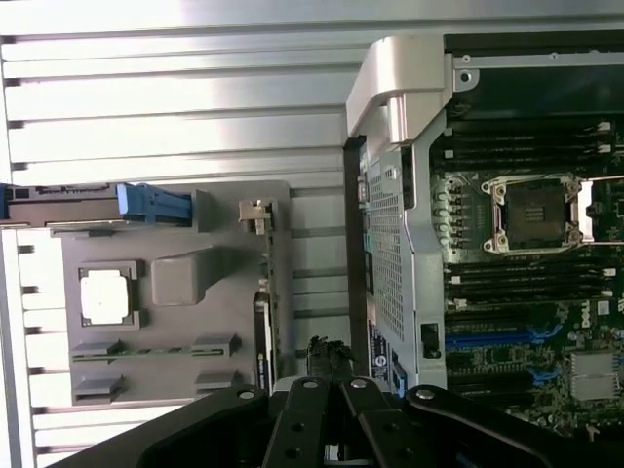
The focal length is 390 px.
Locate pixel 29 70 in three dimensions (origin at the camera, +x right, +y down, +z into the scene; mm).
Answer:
(-272, -162, 367)

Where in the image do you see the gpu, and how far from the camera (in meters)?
[262, 336], 0.297 meters

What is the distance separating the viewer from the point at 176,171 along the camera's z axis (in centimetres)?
37.1

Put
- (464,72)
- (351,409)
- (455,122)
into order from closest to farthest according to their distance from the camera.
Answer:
(351,409) < (464,72) < (455,122)

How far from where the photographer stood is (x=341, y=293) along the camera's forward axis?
38.0 cm

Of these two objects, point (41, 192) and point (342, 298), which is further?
point (342, 298)

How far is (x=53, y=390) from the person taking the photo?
376mm

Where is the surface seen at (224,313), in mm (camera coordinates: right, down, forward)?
(-84, 73, 372)

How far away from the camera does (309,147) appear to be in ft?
1.225

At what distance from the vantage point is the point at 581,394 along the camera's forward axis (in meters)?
0.367

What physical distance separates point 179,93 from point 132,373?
0.275 m

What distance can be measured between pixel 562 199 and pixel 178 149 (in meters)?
0.370

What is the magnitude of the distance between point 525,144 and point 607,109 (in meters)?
0.077

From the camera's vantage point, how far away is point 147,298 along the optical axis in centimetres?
36.8

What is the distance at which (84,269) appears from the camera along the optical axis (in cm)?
35.2

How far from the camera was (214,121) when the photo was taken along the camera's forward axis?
1.214ft

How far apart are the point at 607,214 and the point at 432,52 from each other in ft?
0.936

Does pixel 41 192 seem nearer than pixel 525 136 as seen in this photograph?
Yes
